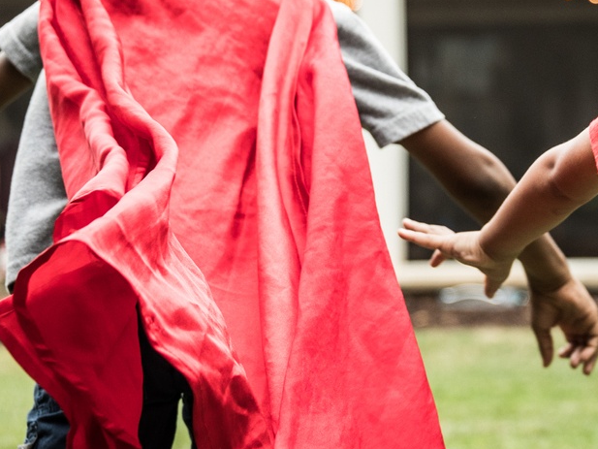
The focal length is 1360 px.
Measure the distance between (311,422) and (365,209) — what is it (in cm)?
37

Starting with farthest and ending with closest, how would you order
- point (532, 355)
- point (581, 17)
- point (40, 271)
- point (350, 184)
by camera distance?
1. point (581, 17)
2. point (532, 355)
3. point (350, 184)
4. point (40, 271)

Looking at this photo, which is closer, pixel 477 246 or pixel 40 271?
pixel 40 271

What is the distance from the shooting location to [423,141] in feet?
7.97

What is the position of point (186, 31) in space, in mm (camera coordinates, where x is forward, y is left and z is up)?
(2273, 183, 318)

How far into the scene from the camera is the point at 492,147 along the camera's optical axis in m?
11.2

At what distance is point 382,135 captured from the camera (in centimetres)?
238

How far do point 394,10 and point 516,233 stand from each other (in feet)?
27.8

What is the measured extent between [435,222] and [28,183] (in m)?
9.12

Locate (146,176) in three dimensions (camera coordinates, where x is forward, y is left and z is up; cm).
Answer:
(198, 21, 7)

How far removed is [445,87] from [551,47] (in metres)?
0.94

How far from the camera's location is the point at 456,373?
7415mm

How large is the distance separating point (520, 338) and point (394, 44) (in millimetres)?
2857

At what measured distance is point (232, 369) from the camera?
1.90m

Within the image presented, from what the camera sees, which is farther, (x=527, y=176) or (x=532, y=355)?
(x=532, y=355)

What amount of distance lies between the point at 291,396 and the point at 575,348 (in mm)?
1023

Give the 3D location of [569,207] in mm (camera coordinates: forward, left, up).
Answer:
(2199, -443, 29)

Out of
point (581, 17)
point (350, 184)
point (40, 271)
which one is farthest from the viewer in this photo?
point (581, 17)

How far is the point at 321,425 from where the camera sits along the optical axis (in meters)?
1.97

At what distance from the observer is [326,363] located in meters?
2.02

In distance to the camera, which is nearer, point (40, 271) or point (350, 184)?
point (40, 271)

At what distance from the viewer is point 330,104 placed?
87.7 inches

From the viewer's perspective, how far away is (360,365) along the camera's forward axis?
80.3 inches
